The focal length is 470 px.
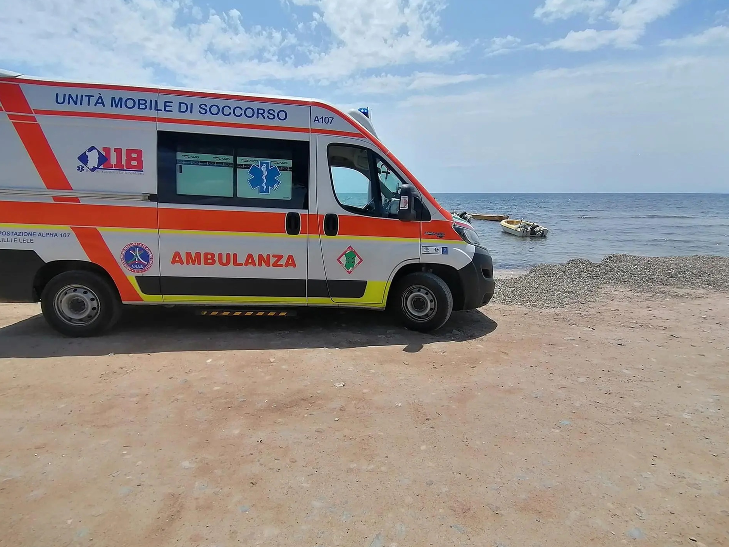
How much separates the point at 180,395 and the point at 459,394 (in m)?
2.47

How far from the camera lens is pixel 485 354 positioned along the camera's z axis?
542cm

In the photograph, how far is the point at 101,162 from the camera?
17.7 ft

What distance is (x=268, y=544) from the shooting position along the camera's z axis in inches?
95.4

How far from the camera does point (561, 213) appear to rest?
5344cm

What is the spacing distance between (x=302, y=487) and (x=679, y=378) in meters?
4.02

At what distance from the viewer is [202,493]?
2815 millimetres

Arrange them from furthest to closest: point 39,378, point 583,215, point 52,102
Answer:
point 583,215, point 52,102, point 39,378

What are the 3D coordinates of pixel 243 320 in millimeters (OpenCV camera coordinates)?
(-1664, 648, 6565)

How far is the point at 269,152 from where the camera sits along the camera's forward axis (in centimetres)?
566

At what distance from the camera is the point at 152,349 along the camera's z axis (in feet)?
17.5

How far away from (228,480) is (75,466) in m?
1.02

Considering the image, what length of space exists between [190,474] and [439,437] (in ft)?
5.70

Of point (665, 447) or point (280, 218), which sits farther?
point (280, 218)

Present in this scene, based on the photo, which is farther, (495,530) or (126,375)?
(126,375)

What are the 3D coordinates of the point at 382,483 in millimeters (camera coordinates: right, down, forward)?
(114, 1313, 2960)

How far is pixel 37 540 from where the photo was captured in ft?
7.90

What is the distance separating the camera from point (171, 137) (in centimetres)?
546

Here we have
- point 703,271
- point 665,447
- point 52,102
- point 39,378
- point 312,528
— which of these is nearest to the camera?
point 312,528

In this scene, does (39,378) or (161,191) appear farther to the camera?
(161,191)

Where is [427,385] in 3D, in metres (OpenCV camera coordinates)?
(0.60, 1.06, 4.49)

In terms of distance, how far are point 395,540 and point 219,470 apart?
125 centimetres

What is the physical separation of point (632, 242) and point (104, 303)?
79.0ft
